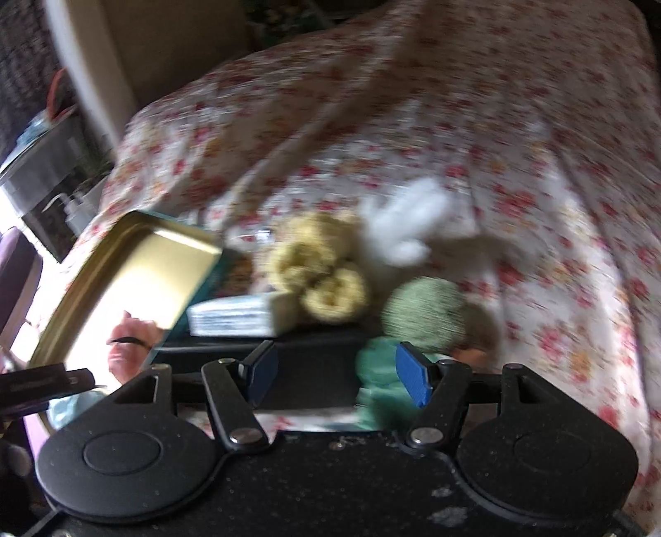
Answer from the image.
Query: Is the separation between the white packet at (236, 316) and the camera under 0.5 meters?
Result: yes
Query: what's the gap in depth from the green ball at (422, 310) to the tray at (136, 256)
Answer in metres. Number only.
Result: 0.132
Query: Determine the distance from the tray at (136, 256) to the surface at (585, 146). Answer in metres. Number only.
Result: 0.688
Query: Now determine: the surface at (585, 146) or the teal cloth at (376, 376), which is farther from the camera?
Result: surface at (585, 146)
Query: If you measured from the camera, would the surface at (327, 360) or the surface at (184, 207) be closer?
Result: surface at (327, 360)
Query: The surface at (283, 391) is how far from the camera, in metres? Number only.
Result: 0.221
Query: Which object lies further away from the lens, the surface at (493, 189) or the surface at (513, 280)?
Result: surface at (493, 189)
